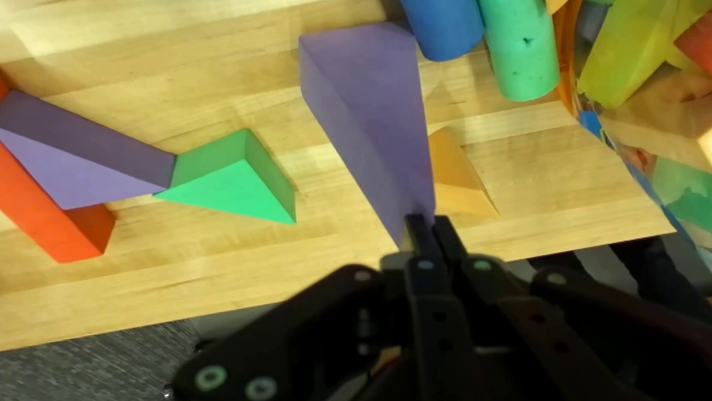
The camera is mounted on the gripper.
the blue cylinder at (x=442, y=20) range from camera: 23.6 cm
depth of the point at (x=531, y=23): 24.4 cm
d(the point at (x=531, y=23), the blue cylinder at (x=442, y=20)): 5.1 cm
